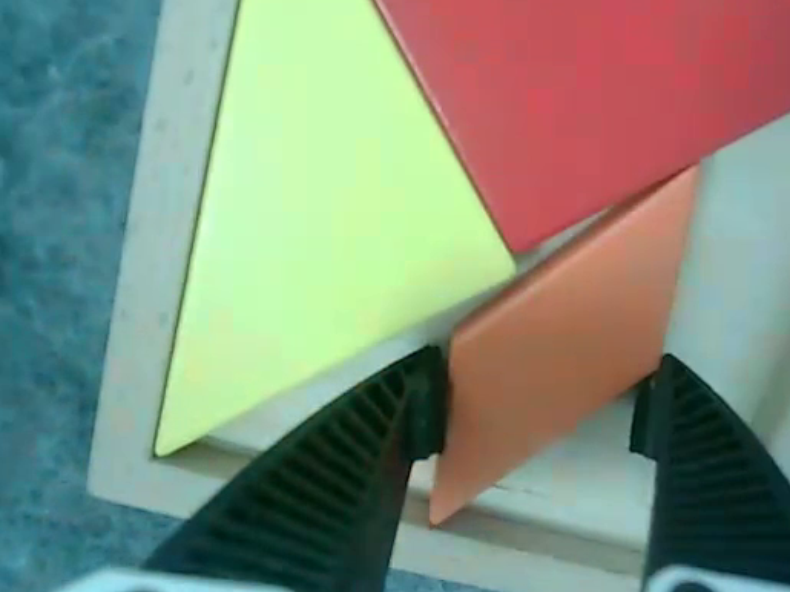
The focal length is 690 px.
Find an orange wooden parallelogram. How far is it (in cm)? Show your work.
Position in the image: (563, 338)
Endpoints: (517, 281), (606, 402)
Span in pixels = sqrt((606 - 517)^2 + (402 - 281)^2) = 150 px
True span ≈ 2.6 cm
Distance from the camera = focal length * true span / span in pixels = 690 * 2.6 / 150 = 12.0 cm
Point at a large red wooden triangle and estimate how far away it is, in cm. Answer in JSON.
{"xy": [602, 63], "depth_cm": 10.6}
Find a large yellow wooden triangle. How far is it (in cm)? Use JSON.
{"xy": [327, 200], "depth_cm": 11.2}
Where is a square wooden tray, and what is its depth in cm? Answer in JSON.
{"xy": [134, 309], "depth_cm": 11.5}
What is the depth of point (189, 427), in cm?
12.1
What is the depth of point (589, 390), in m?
0.118
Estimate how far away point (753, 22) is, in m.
0.105
